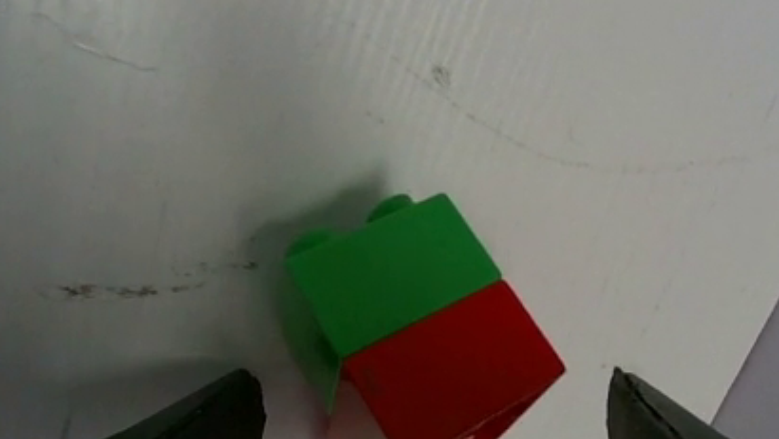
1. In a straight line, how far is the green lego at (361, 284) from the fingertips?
approx. 3.7 centimetres
